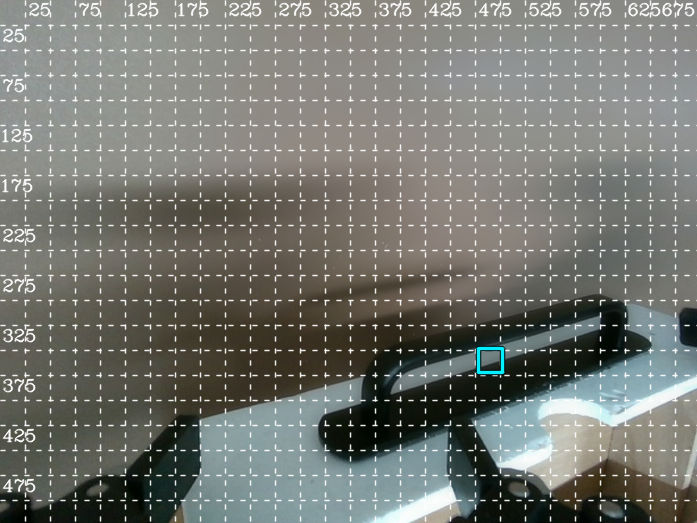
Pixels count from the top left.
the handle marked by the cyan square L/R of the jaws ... right
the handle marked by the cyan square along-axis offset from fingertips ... 6.8 cm
